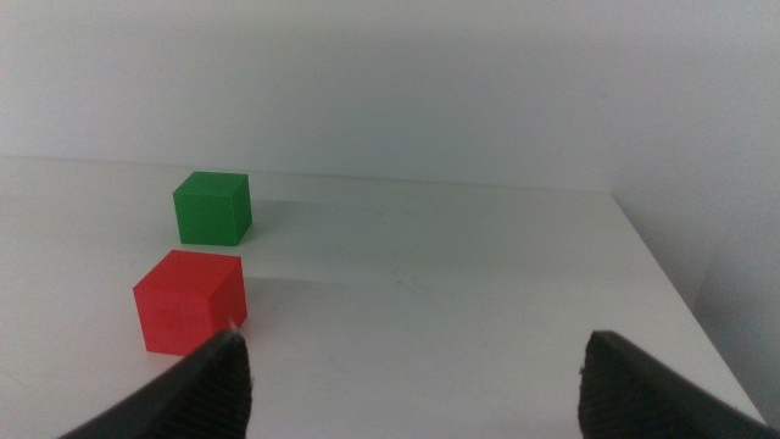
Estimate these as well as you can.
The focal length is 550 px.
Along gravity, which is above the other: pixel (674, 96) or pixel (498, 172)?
Pixel (674, 96) is higher.
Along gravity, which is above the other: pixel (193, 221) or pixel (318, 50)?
Pixel (318, 50) is higher.
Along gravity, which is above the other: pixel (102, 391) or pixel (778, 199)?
Pixel (778, 199) is higher.
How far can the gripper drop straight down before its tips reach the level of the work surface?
I'd estimate 16.7 centimeters.
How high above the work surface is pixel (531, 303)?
It's 0.0 centimeters up.
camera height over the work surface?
It's 24.9 centimeters up.
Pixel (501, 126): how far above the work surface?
It's 7.2 centimeters up.
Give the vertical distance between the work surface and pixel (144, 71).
Its height is 11.6 centimeters.
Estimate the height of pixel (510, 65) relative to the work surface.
It's 13.8 centimeters up.
